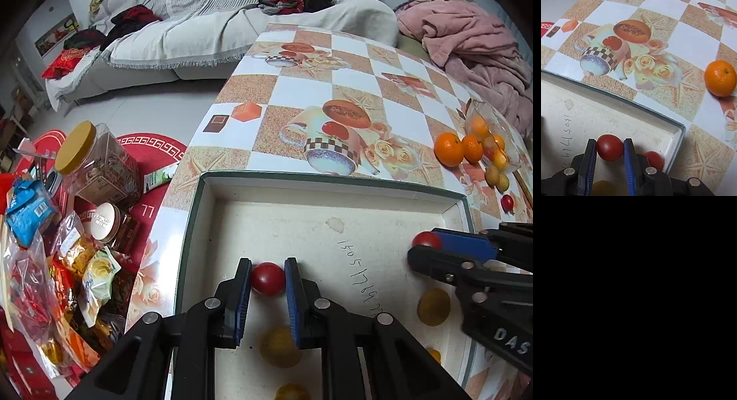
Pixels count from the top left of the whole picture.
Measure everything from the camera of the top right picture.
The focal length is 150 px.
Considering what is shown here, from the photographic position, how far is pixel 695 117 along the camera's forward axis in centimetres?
14.5

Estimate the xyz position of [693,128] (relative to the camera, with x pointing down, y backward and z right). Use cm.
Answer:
(3.0, -14.1, 5.7)

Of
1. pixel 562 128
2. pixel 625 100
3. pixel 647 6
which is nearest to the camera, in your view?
pixel 625 100

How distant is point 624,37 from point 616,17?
0.046 meters

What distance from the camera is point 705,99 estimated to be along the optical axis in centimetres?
15.0

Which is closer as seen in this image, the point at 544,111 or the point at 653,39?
the point at 544,111

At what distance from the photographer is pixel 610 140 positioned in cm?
11.3

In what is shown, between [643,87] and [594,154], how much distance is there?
0.088 metres

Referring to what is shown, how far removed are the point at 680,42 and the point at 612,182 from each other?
0.180 meters

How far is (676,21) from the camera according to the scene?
189 millimetres

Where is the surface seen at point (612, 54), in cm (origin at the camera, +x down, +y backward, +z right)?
(-5.4, -17.2, -3.1)

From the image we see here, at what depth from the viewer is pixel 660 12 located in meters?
0.196

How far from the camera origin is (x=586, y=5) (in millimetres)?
212

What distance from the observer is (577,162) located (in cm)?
8.3

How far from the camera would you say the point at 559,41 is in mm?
186

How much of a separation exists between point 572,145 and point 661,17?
0.206 m

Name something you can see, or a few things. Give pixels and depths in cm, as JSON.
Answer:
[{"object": "red tomato", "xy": [654, 159], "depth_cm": 11.3}, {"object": "patterned table", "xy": [683, 16], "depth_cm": 19.3}]

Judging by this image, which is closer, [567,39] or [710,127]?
[710,127]
